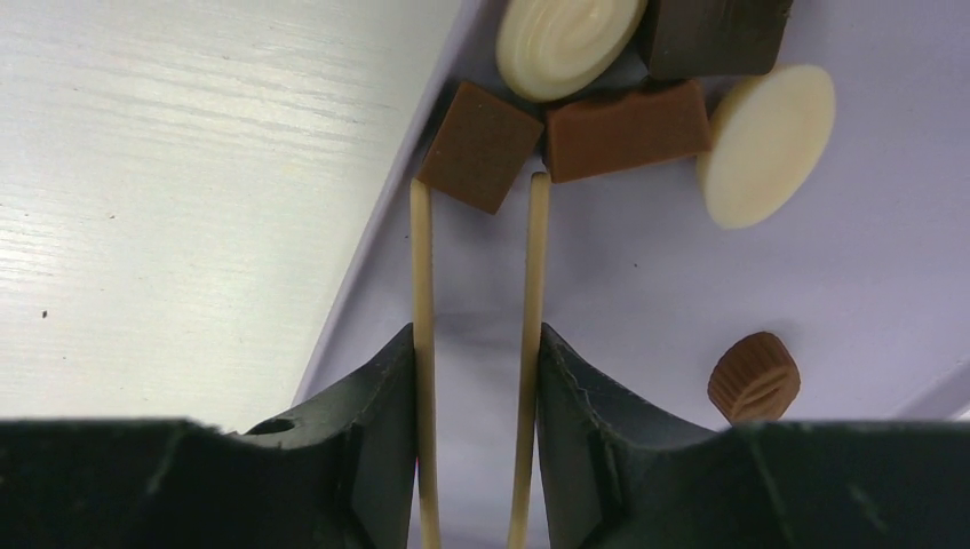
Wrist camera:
Sharing only one half of the picture, left or right, which half would mostly leave out the brown block @ (x=635, y=128)? left
If you swept your gaze across the photo from one side edge to the other, which edge, left or right, should you start from to reach the brown block @ (x=635, y=128) as late as possible? left
